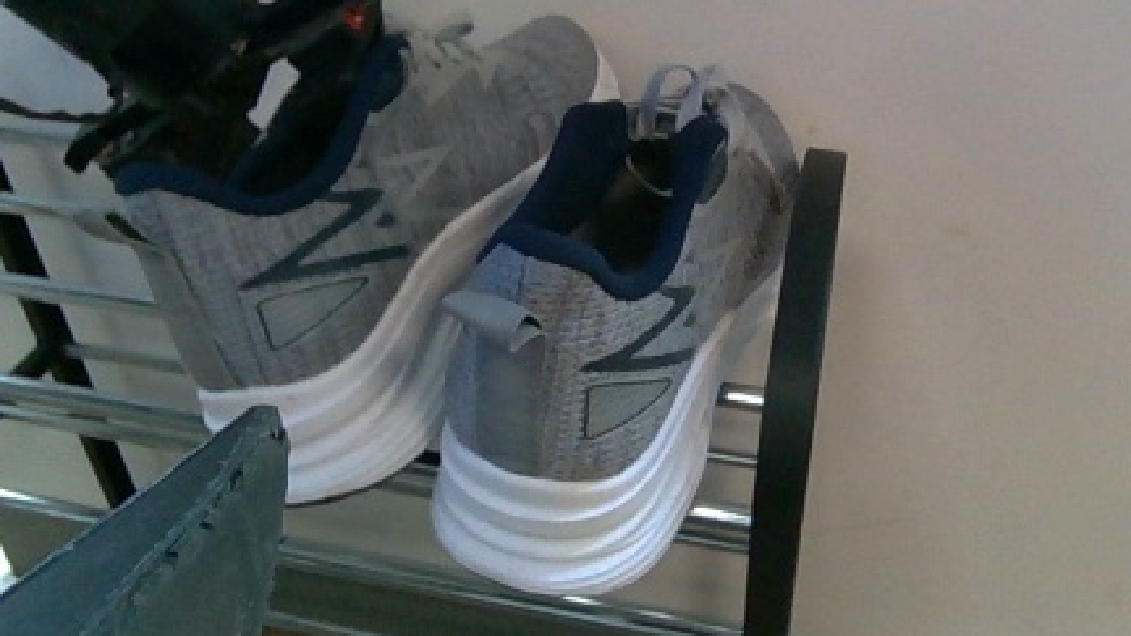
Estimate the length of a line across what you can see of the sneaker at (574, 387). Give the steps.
Actual span ≈ 18.8 cm
Edge pixels: (499, 578), (698, 74)
Span in pixels = √((698 - 499)² + (578 - 74)²) = 542 px
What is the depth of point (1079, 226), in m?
0.537
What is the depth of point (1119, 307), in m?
0.559
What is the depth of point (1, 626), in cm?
6.9
